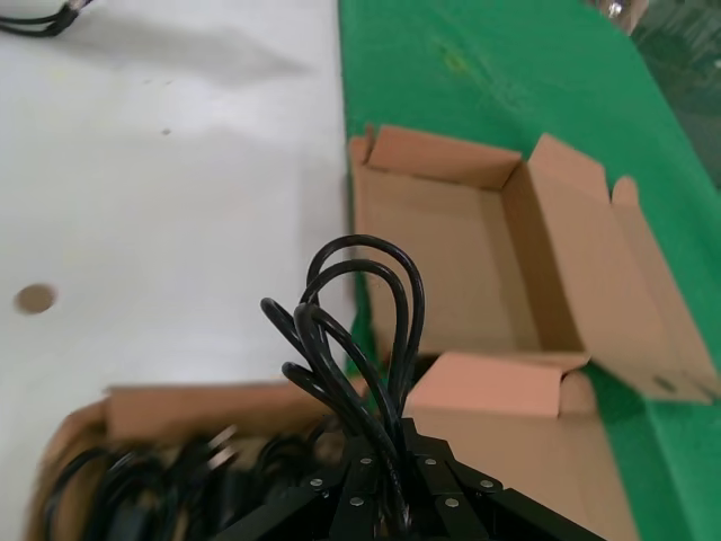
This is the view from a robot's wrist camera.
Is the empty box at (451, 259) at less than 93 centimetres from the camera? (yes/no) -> yes
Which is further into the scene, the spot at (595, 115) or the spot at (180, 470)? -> The spot at (595, 115) sits farther back.
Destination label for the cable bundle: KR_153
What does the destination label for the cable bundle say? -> The destination label says KR_153.
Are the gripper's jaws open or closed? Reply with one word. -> Closed
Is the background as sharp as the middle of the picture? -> No, the background is blurrier than the middle of the picture.
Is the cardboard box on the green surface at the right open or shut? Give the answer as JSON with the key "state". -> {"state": "open"}
